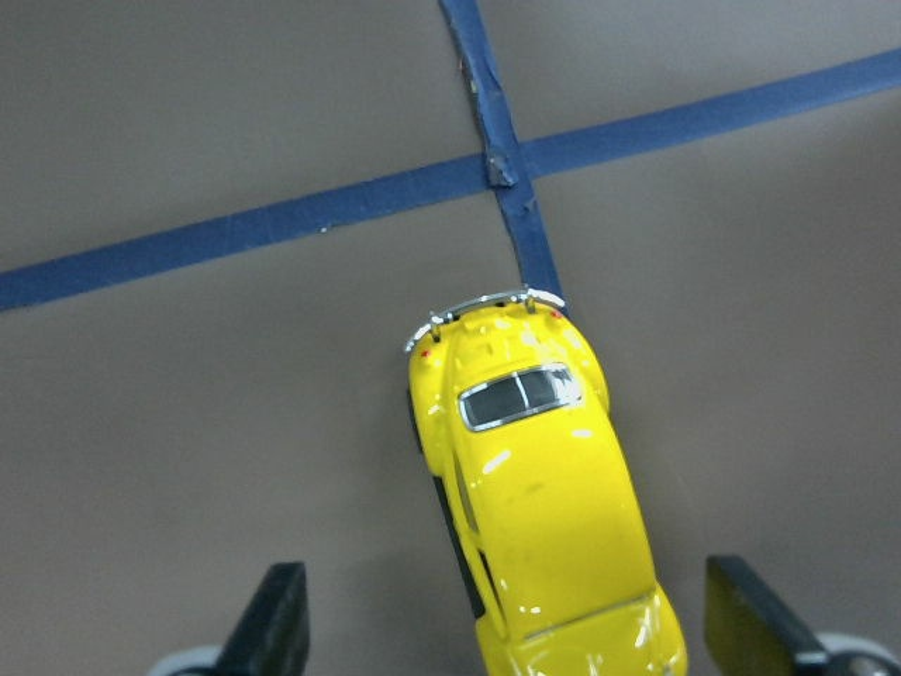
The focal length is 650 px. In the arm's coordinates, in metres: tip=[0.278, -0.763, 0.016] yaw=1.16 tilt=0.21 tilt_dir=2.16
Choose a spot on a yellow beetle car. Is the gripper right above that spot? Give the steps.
Yellow beetle car: at (527, 479)
Going straight down, the gripper lands at: (501, 573)
Error right in the image ~ 0.001 m
Error up in the image ~ 0.027 m
Image right, in the arm's axes = (cos(yaw), sin(yaw)) = (cos(1.16), sin(1.16)) = (0.399, 0.917)
Image up, in the arm's axes = (-sin(yaw), cos(yaw)) = (-0.917, 0.399)
Move = error right * image right + error up * image up = 0.001 * (0.399, 0.917) + 0.027 * (-0.917, 0.399) = (-0.024, 0.012) m
Target = tip + move = (0.278, -0.763) + (-0.024, 0.012) = (0.254, -0.751) m
Distance to move = sqrt((-0.024)**2 + 0.012**2) = 0.027 m
Lined up (within 0.02 m)? 0.027 >= 0.02, so no
